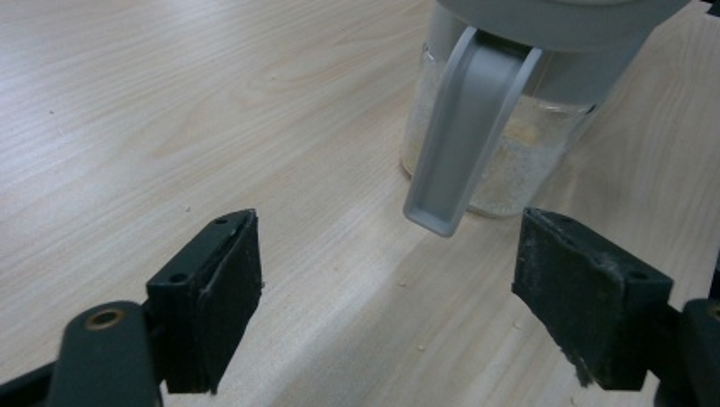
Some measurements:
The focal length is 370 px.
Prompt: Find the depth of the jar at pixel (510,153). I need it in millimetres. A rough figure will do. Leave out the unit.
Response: 146

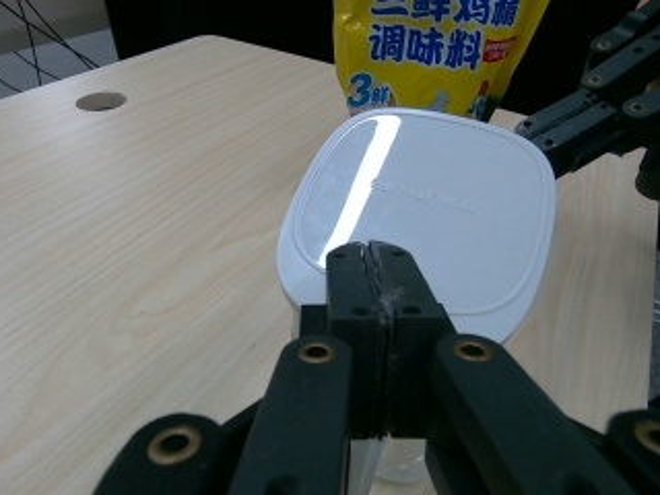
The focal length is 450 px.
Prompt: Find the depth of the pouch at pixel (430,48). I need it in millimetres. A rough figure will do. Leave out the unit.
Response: 266

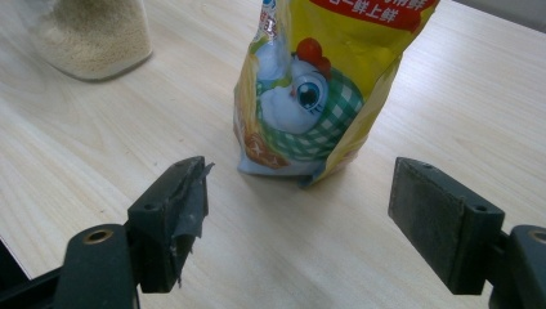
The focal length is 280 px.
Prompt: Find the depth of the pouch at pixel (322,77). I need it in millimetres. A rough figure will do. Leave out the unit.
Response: 105

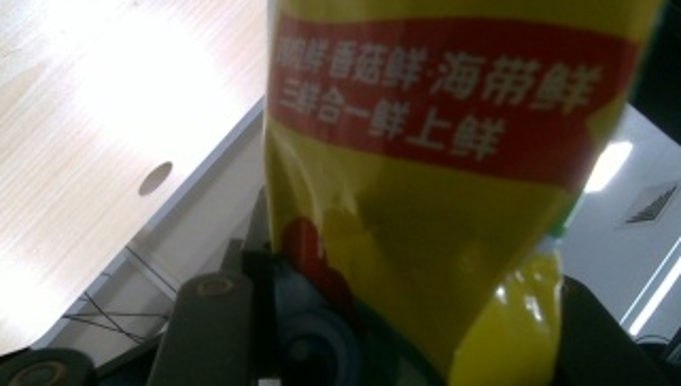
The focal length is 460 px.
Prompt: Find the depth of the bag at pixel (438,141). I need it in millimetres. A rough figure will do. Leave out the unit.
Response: 58

